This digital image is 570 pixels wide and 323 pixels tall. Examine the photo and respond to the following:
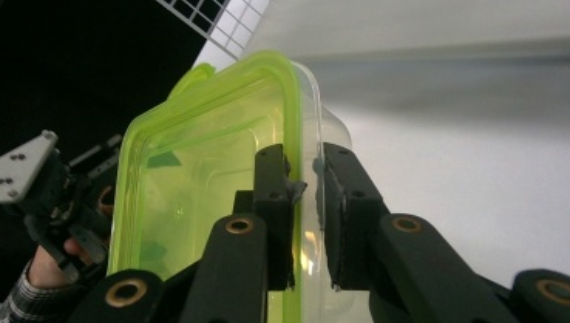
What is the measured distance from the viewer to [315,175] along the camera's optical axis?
0.097 m

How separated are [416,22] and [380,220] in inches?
7.75

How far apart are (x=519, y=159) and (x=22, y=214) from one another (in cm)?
34.1

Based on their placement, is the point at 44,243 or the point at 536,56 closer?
the point at 536,56

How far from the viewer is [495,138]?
0.175m

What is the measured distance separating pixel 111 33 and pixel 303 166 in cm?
124.2

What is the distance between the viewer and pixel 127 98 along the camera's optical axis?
118.2cm

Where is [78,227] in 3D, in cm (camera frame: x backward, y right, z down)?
(-27.9, -17.6, 5.6)

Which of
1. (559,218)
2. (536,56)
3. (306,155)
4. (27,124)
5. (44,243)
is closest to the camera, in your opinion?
(306,155)

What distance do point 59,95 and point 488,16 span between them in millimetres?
1211

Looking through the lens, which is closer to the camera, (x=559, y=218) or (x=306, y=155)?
(x=306, y=155)

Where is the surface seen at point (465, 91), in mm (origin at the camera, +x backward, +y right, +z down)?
(-196, 104, -40)

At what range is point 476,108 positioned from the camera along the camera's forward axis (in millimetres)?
188

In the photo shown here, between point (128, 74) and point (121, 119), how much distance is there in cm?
16.3

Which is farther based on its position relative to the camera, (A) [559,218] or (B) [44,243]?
(B) [44,243]

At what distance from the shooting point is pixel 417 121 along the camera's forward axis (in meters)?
0.212

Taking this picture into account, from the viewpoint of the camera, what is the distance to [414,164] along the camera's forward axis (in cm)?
20.1

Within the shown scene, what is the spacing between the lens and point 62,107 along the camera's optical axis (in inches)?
41.79

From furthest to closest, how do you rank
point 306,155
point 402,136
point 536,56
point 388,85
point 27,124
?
1. point 27,124
2. point 388,85
3. point 402,136
4. point 536,56
5. point 306,155

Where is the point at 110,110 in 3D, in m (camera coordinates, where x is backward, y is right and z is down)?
(-1.155, -0.617, -0.180)

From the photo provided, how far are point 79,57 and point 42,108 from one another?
20.1 cm

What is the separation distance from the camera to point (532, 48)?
0.560ft

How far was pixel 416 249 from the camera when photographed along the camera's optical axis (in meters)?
0.065
